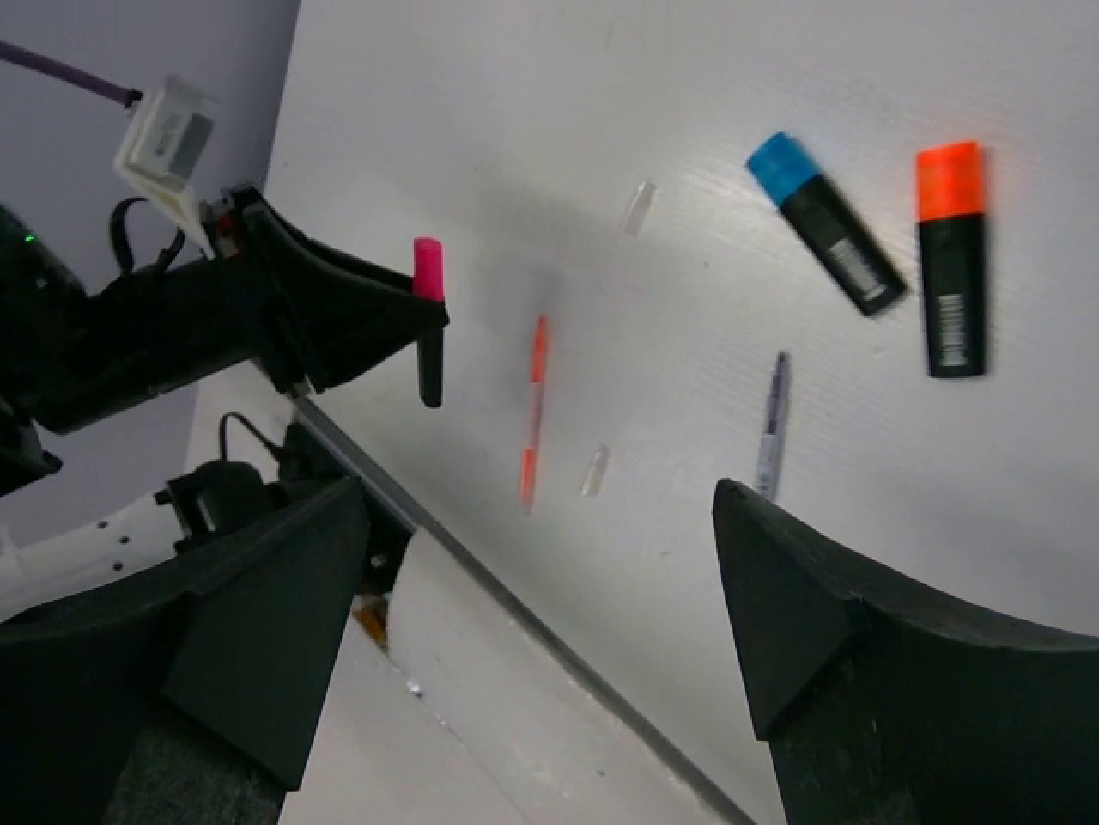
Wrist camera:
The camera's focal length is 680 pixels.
> Give me the longest visible dimension of the orange-capped highlighter at (948, 171).
A. 7.2 cm
B. 5.0 cm
C. 3.4 cm
D. 10.3 cm
D
> Give me the longest visible dimension of the blue-capped highlighter at (807, 198).
A. 18.1 cm
B. 10.4 cm
B
> Checking: how far is the orange pen at (528, 471) from the blue-capped highlighter at (807, 198)?
A. 26.1 cm
B. 113.6 cm
C. 42.6 cm
D. 69.6 cm
A
